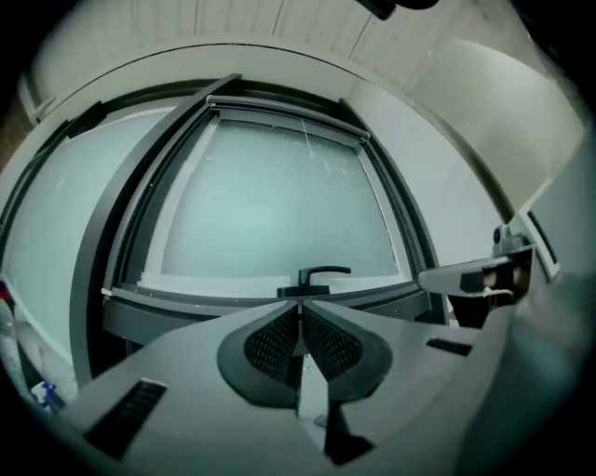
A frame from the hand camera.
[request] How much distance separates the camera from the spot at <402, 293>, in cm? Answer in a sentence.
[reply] The spot at <402, 293> has a depth from the camera of 30.9 cm.
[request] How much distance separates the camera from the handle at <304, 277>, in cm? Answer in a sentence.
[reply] The handle at <304, 277> has a depth from the camera of 29.9 cm.
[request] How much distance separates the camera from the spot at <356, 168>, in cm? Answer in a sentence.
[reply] The spot at <356, 168> has a depth from the camera of 61.6 cm.
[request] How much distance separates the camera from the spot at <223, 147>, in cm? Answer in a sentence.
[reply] The spot at <223, 147> has a depth from the camera of 43.8 cm.
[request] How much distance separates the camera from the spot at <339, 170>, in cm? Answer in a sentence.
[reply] The spot at <339, 170> has a depth from the camera of 56.5 cm.
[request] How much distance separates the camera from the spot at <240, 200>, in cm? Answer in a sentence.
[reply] The spot at <240, 200> has a depth from the camera of 37.4 cm.
